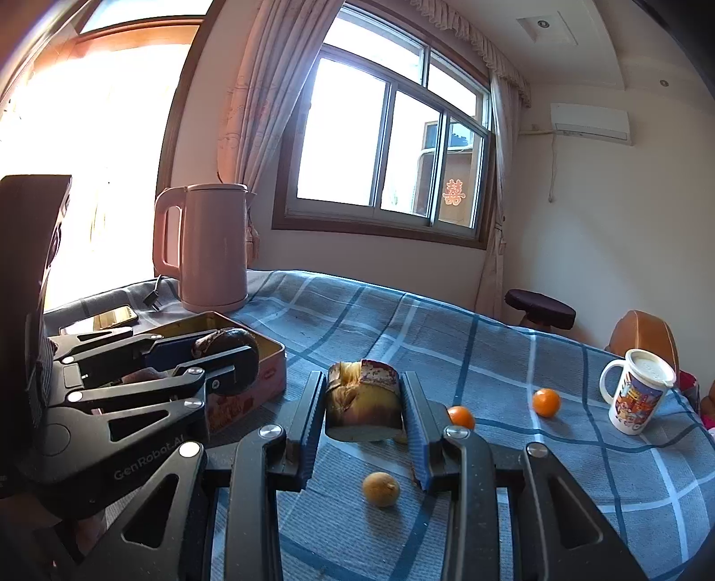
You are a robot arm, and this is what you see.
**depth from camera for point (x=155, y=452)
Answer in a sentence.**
Point (x=155, y=452) appears at a camera distance of 0.06 m.

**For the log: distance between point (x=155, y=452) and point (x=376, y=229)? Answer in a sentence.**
The segment joining point (x=155, y=452) and point (x=376, y=229) has a length of 1.52 m.

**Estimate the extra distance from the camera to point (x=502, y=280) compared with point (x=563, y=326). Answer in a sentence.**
Along the optical axis, point (x=502, y=280) lies beyond point (x=563, y=326) by 0.66 m.

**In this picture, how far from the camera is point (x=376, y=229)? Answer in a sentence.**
Point (x=376, y=229) sits 1.49 m from the camera.

